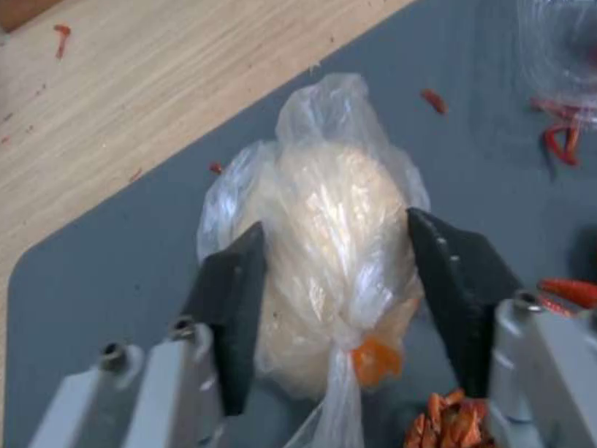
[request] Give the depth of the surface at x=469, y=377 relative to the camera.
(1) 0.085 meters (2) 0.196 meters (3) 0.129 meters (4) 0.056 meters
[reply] 1
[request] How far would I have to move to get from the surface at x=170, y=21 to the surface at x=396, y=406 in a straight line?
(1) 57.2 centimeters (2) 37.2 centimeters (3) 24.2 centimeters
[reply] 3
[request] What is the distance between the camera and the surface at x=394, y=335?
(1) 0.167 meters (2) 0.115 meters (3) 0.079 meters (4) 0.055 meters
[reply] 2
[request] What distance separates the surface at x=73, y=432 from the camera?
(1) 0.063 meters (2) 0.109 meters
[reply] 1
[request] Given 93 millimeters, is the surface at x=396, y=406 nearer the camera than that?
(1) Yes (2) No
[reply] 2
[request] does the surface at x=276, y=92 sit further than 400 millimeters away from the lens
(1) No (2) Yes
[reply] 1
